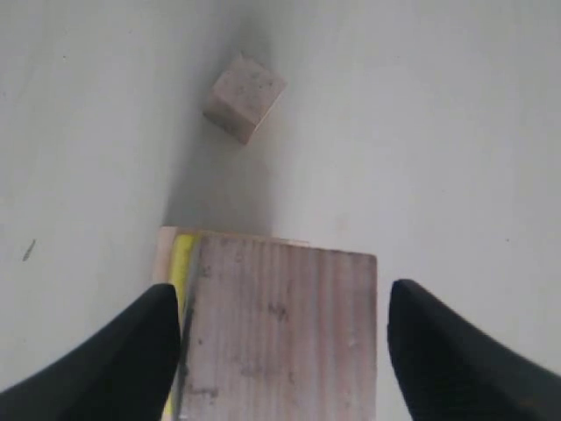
Find the left/right offset of the small wood cube relative to the tips of the gripper. left by 0.9 inches
how far ahead along the gripper direction is the small wood cube 7.7 inches
